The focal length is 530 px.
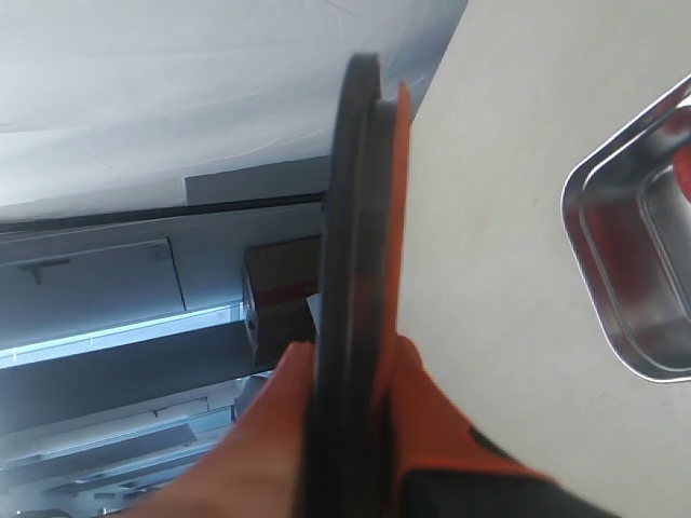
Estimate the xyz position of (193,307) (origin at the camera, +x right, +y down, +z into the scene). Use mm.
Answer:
(-618, 288, 2196)

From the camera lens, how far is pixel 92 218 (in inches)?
34.91

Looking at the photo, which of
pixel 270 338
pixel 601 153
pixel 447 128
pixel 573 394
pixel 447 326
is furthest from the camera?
pixel 270 338

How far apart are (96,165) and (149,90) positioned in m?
0.18

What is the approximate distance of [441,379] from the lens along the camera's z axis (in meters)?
0.80

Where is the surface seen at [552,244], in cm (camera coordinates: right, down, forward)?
(19.6, 0.7, 50.3)

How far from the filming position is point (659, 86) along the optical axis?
0.37 meters

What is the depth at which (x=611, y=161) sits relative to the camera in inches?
14.08

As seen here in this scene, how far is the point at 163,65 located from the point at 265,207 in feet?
1.34

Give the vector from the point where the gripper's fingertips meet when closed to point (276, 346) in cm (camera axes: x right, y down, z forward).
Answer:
(-26.5, 39.8, 197.6)

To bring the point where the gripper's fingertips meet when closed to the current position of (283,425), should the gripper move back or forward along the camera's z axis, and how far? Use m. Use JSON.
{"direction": "back", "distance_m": 0.038}

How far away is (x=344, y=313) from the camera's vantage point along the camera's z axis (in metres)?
0.08

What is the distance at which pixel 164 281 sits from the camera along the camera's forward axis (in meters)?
1.89

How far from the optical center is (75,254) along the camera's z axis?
156.9cm

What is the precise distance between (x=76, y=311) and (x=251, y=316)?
0.63m

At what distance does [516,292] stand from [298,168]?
46.9 centimetres

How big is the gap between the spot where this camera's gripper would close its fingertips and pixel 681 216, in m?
0.34

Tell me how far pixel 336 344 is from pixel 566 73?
0.45 meters

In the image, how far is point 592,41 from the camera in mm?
420

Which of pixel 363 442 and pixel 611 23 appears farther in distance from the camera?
pixel 611 23

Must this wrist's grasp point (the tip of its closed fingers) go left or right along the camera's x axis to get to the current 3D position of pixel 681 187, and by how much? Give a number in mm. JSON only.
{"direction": "right", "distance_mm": 209}

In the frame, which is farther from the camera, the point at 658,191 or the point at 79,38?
the point at 79,38

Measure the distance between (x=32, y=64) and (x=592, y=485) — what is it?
695 millimetres

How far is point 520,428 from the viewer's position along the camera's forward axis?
1.982 ft

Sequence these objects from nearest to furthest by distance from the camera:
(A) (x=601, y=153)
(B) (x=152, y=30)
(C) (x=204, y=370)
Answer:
(A) (x=601, y=153)
(B) (x=152, y=30)
(C) (x=204, y=370)

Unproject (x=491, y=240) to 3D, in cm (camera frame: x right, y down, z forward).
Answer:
(16.8, 0.3, 60.5)

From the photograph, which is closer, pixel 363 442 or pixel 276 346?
pixel 363 442
